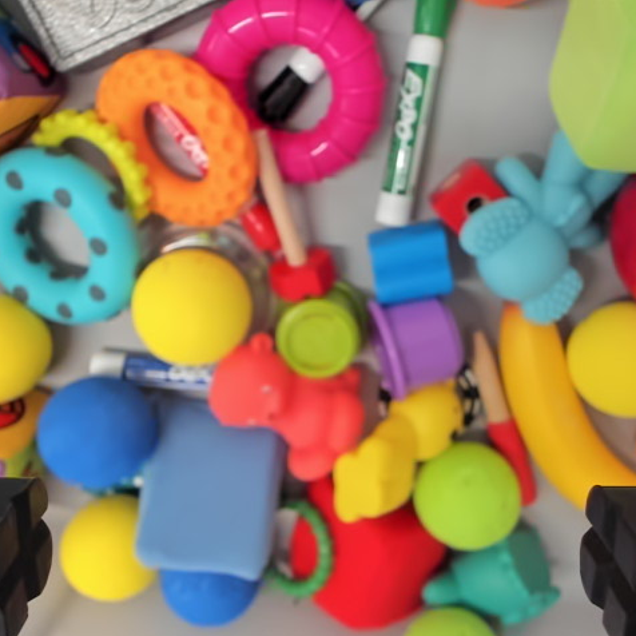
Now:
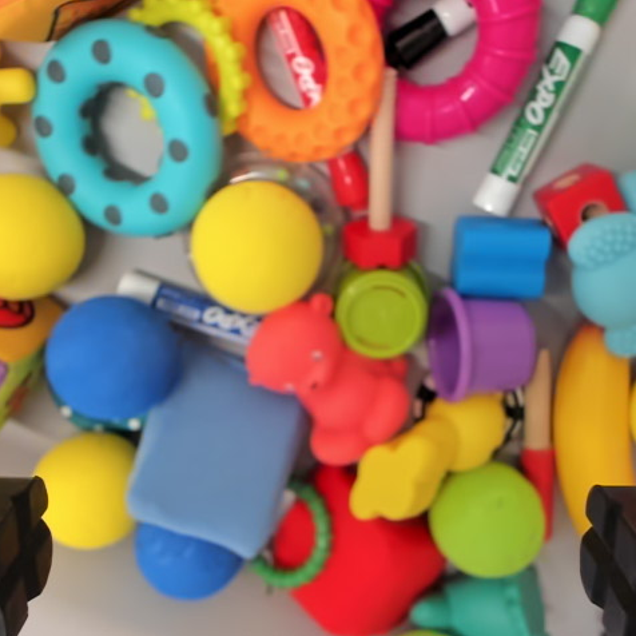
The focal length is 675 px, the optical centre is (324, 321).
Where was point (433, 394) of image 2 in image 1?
[389, 395]
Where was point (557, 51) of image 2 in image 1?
[408, 71]
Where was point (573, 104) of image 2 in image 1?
[439, 113]
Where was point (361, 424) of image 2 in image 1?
[325, 438]
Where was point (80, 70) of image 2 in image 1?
[3, 199]
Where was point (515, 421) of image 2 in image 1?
[472, 400]
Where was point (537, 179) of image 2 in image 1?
[429, 184]
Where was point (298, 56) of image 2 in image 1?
[185, 136]
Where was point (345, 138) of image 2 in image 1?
[237, 198]
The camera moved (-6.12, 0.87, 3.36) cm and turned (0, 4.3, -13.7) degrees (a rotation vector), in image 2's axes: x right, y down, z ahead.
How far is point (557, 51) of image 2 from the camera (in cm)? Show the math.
In image 1: (408, 71)
Lens distortion: small
Corrected for the turn = (408, 71) rotated by (0, -4.3, 13.7) degrees = (414, 94)
Disparity in x = 414 - 557 = -143 px
Pixels from centre = 414 - 324 = 90 px
Depth = (focal length × move right - pixels from centre × move ahead) / disparity = (675 × (-6.12) - 90 × 3.36) / (-143) = (-4131 - 302.4) / (-143) = -4433.4 / (-143) = 31.0 cm
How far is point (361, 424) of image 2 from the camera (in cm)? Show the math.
In image 1: (325, 438)
Lens distortion: small
Corrected for the turn = (325, 438) rotated by (0, -4.3, 13.7) degrees = (247, 429)
Disparity in x = 247 - 361 = -114 px
Pixels from centre = 247 - 324 = -77 px
Depth = (focal length × move right - pixels from centre × move ahead) / disparity = (675 × (-6.12) - (-77) × 3.36) / (-114) = (-4131 - (-258.72)) / (-114) = -3872.28 / (-114) = 34.0 cm
